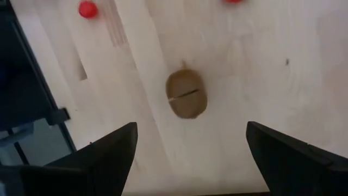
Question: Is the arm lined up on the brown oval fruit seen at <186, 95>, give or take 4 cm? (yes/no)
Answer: Yes

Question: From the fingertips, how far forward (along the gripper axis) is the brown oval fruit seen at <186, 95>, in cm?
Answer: 11.0 cm

